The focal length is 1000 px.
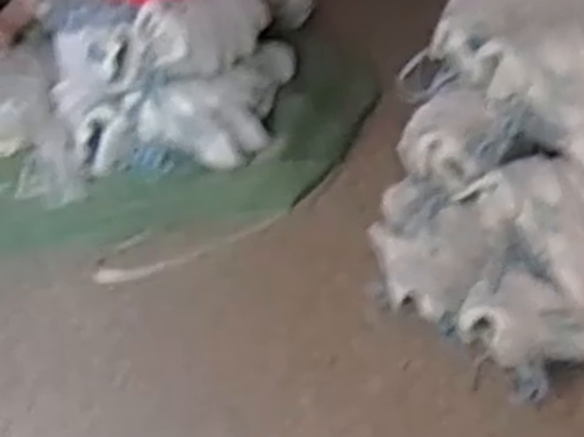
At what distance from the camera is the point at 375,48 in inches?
74.16

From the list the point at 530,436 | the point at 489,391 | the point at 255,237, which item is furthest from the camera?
the point at 255,237

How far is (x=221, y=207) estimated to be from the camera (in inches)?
62.30

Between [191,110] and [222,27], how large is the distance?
15.3 cm

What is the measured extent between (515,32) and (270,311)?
503 mm

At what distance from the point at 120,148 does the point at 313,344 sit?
527 mm

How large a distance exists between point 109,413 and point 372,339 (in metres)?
0.348

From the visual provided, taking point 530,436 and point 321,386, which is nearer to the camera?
point 530,436

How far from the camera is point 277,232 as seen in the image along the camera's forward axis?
4.976ft

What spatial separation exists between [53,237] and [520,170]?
0.738m

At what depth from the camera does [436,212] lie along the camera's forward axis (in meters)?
1.332

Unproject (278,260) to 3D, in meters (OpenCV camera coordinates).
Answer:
(-0.019, 0.062, 1.465)

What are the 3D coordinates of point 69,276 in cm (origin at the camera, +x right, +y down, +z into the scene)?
(-32.5, 8.6, 148.1)

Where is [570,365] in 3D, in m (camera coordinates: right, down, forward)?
(0.344, 0.182, 1.210)

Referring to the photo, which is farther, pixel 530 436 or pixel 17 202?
pixel 17 202

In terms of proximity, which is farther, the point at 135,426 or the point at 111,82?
the point at 111,82

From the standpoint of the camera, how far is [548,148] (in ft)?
3.942

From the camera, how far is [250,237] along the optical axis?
1.519 metres

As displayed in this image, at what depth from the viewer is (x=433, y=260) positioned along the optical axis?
128.9 centimetres

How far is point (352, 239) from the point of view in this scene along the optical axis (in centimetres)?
148.0

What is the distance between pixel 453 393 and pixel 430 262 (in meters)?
0.191

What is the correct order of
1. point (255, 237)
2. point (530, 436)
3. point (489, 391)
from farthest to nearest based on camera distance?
1. point (255, 237)
2. point (489, 391)
3. point (530, 436)

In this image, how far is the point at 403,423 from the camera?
1.165 meters
